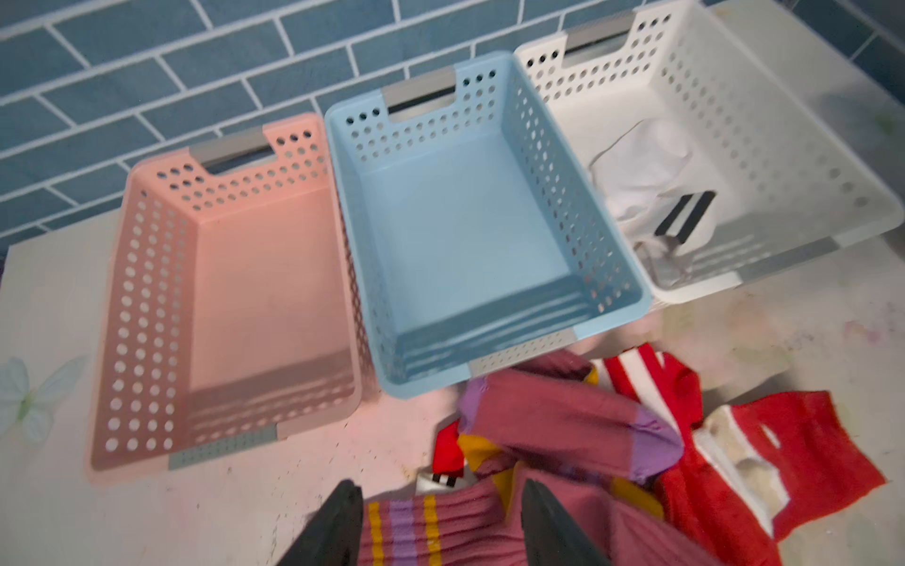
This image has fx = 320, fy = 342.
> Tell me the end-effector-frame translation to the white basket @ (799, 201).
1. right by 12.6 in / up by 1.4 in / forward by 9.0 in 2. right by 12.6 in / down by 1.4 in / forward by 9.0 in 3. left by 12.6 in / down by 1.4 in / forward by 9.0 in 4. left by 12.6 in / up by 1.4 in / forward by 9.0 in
1
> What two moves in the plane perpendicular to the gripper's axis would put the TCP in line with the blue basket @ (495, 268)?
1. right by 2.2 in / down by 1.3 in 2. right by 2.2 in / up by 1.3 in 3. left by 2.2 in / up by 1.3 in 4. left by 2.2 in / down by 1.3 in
1
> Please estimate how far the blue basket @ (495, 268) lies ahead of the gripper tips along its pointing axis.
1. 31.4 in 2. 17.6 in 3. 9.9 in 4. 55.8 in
3
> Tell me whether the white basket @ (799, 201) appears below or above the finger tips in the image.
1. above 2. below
1
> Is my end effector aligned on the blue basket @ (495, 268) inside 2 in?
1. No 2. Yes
1
